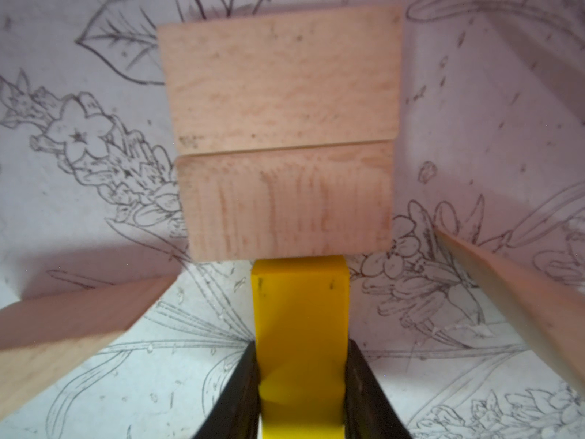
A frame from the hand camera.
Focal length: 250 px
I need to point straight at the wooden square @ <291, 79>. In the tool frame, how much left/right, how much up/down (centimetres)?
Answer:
Shift 0.3 cm left and 8.8 cm up.
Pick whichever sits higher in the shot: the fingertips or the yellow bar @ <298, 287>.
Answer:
In the shot, the yellow bar @ <298, 287> appears higher than the fingertips.
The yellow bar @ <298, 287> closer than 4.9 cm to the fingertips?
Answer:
yes
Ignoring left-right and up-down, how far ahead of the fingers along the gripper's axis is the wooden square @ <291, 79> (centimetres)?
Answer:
Close to 0.7 cm.
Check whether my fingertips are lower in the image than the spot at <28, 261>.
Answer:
Yes.
